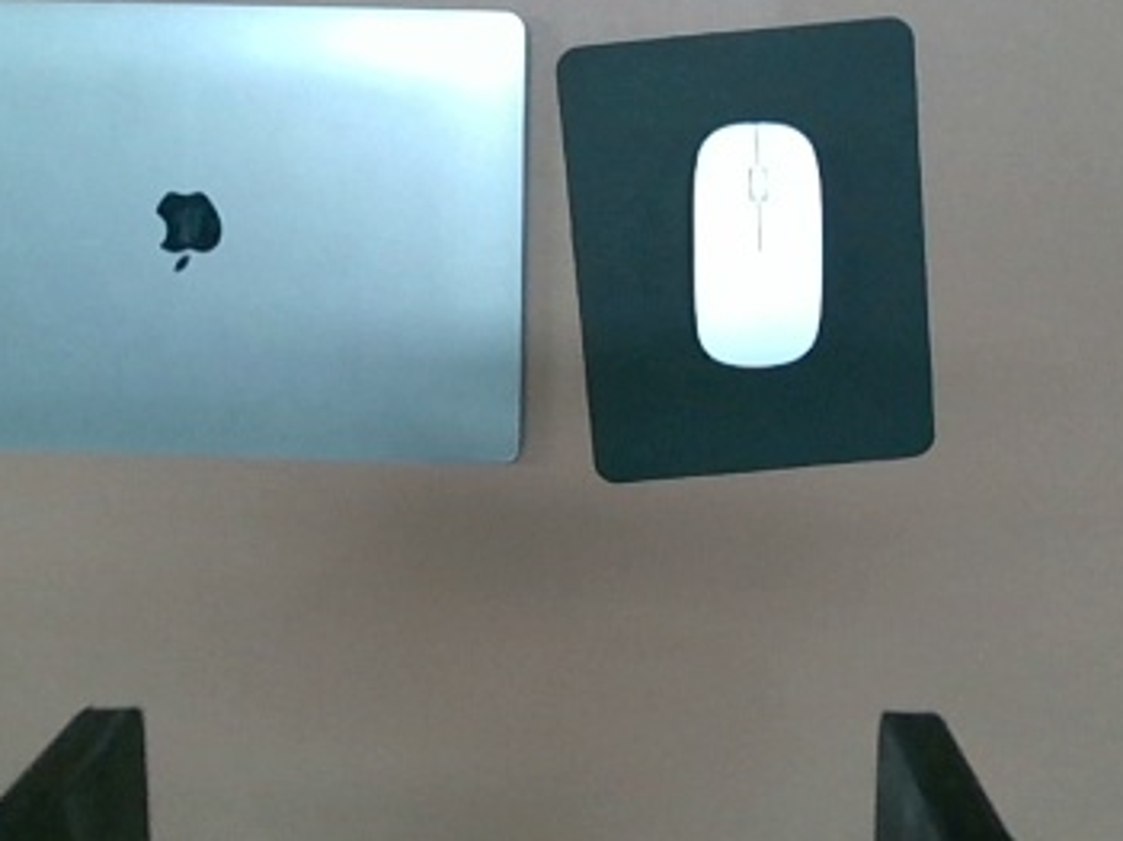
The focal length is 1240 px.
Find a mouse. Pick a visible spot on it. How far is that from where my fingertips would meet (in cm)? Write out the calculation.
Where the fingertips would meet: pixel (514, 741), depth ≈ 16.4 cm
Mouse: pixel (756, 193), depth ≈ 57.6 cm
Forward = object depth - fingertip depth = 57.6 - 16.4 = 41.2 cm
Right of the fingertips ≈ 8.6 cm
Down from the fingertips ≈ -9.9 cm
Total distance = √(forward² + right² + down²) = √(41.2² + 8.6² + (-9.9)²) = 43.2 cm
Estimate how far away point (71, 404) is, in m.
0.591
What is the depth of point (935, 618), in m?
0.610
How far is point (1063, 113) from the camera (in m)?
0.570
